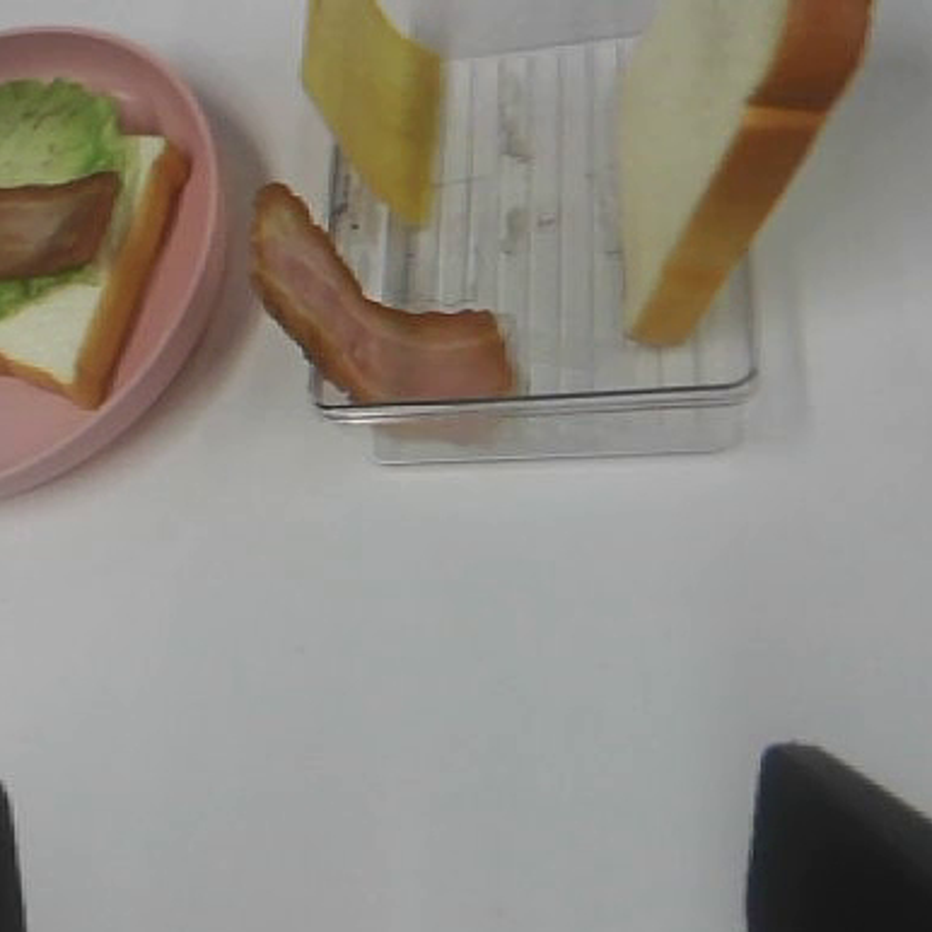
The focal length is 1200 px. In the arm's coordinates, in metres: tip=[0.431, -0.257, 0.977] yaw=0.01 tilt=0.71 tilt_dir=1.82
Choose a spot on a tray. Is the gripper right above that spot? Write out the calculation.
Tray: at (556, 399)
Spot straight below the gripper: (507, 905)
Offset right in the picture ~ 0.022 m
Offset up in the picture ~ 0.140 m
Picture right, in the arm's axes = (cos(yaw), sin(yaw)) = (cos(0.01), sin(0.01)) = (1.000, 0.010)
Picture up, in the arm's axes = (-sin(yaw), cos(yaw)) = (-0.010, 1.000)
Move = offset right * picture right + offset up * picture up = 0.022 * (1.000, 0.010) + 0.140 * (-0.010, 1.000) = (0.021, 0.140) m
Goal = tip + move = (0.431, -0.257) + (0.021, 0.140) = (0.452, -0.117) m
Length of the move = sqrt(0.021**2 + 0.140**2) = 0.142 m
Lined up (within 0.02 m)? 0.142 >= 0.02, so no
